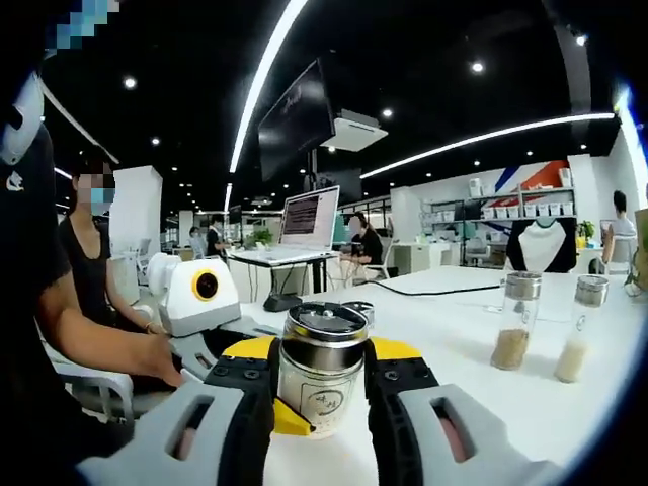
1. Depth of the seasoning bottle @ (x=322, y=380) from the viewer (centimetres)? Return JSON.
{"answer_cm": 9}
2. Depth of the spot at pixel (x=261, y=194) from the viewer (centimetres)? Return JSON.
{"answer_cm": 565}
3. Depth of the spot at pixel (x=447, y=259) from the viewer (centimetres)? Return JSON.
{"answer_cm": 338}
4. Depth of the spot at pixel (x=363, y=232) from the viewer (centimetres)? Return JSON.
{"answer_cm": 248}
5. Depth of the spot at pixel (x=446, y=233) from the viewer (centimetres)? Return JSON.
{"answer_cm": 441}
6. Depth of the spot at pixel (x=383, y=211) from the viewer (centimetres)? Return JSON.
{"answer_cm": 557}
